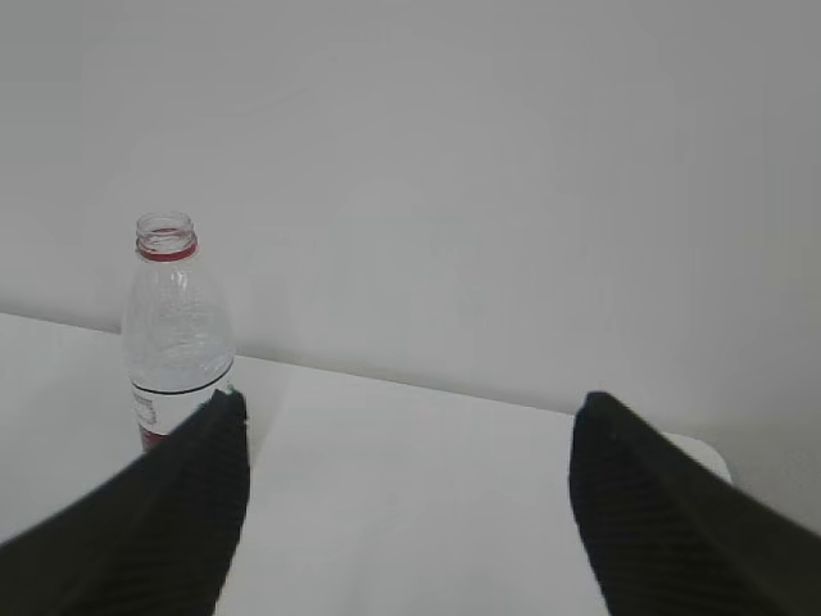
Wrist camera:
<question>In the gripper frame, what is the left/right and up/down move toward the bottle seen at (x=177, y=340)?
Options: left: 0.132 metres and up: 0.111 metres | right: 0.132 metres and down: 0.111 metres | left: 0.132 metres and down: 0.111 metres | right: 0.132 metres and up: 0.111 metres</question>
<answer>left: 0.132 metres and down: 0.111 metres</answer>
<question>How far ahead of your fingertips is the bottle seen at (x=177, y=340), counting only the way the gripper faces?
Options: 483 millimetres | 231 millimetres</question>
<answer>231 millimetres</answer>
